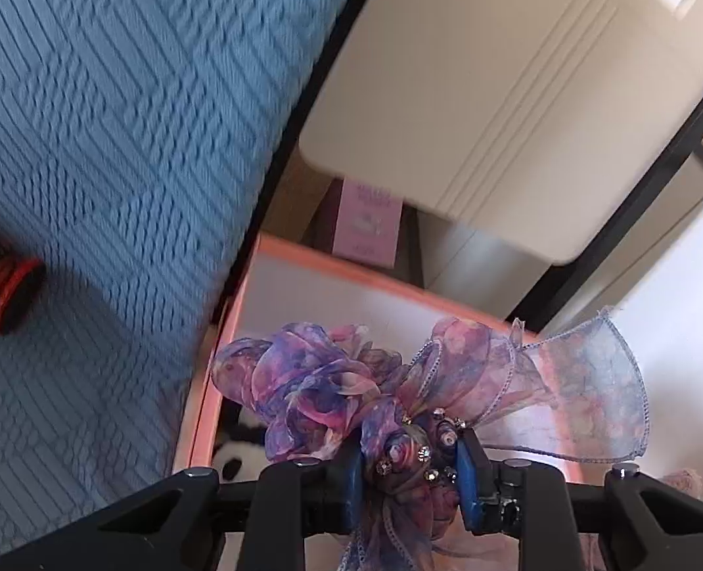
Depth order question: does the point at <288, 545> come after the point at <248, 27> going away from the camera? True or false?
Answer:
false
Quick one: depth of the point at <77, 412>, in cm?
Answer:
34.8 cm
Check: the point at <399, 474> nearer than 6.4 cm to camera? True or false?
Answer:
false
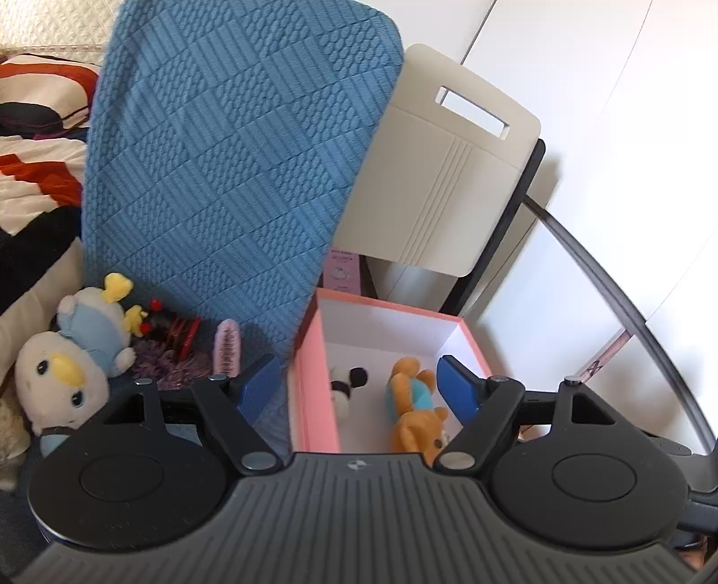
Depth order question: does the point at <126, 165> come after the point at <505, 292> going away from the camera? True or false?
Answer:
false
Quick one: depth of the point at <379, 155>, in cm?
Answer:
45.6 cm
Check: the point at <253, 232> nearer than 23 cm to camera? True or false?
Answer:
false
